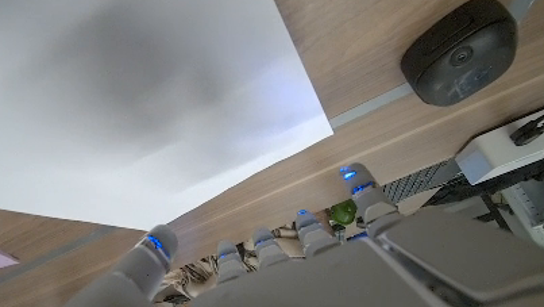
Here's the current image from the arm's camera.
black round puck in frame - yep
deeper object, the spot at pixel (384, 183) vs the spot at pixel (246, 62) - the spot at pixel (384, 183)
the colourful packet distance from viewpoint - not in this picture
